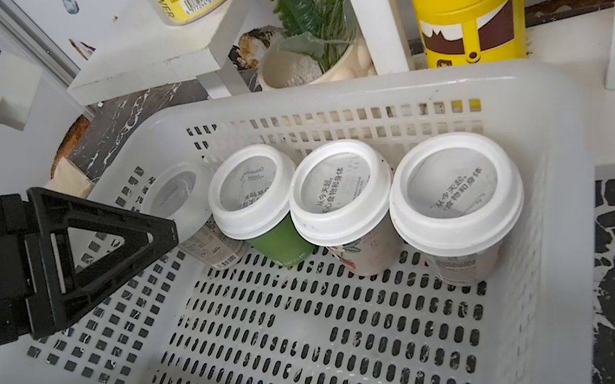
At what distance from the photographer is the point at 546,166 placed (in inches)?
7.68

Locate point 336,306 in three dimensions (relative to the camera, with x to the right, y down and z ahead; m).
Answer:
(0.022, 0.082, 0.305)

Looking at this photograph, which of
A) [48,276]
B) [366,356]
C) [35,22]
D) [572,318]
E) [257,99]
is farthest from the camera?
[35,22]

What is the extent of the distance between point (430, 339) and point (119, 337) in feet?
0.841

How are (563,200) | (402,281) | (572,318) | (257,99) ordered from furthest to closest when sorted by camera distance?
(257,99) > (402,281) > (563,200) > (572,318)

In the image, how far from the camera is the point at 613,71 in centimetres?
28.1

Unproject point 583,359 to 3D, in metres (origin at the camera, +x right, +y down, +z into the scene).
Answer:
(0.097, 0.055, 0.137)

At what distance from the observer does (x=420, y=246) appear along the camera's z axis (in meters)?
0.223

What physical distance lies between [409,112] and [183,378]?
0.260 m

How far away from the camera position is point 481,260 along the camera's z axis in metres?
0.241

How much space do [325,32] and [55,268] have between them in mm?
256

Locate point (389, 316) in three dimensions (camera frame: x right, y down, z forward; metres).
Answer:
(0.059, 0.083, 0.285)

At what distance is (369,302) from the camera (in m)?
0.294

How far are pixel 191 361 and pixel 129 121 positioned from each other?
0.441 meters

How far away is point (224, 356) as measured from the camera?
1.061ft

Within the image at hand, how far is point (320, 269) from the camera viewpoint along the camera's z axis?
0.335 m

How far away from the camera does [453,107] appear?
0.253 m

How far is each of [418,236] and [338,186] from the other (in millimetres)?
69

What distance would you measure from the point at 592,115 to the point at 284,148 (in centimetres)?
22.7

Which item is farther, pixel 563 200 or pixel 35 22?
pixel 35 22

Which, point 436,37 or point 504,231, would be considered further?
point 436,37

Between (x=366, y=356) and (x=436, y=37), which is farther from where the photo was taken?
(x=436, y=37)

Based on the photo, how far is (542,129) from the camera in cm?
21.1
